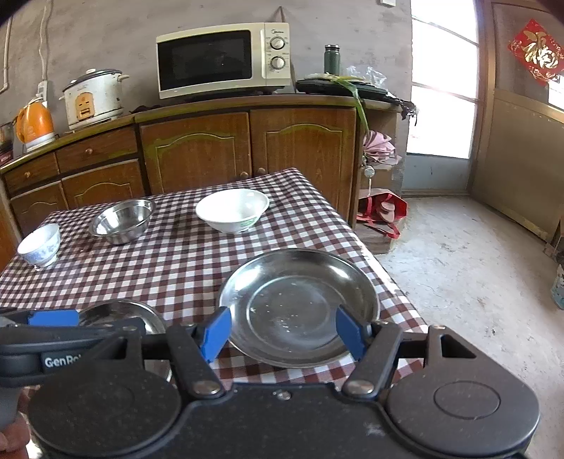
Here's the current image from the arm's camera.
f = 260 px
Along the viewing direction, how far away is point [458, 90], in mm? 1399mm
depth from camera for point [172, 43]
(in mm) 624mm
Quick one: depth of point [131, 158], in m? 0.767m
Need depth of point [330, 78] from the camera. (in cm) 78.0cm
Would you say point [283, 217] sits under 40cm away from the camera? no
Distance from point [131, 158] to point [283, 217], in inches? 24.5in
